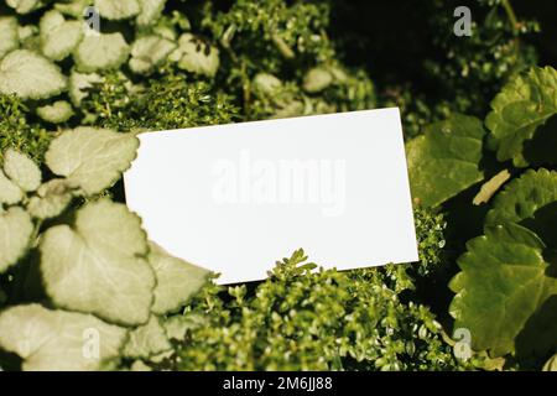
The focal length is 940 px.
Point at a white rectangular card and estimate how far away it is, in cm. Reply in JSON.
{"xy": [277, 192], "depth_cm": 30.4}
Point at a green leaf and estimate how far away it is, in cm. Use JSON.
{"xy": [99, 265], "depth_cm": 26.9}
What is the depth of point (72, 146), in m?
0.296
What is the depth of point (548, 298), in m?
0.303
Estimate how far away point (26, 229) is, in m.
0.276
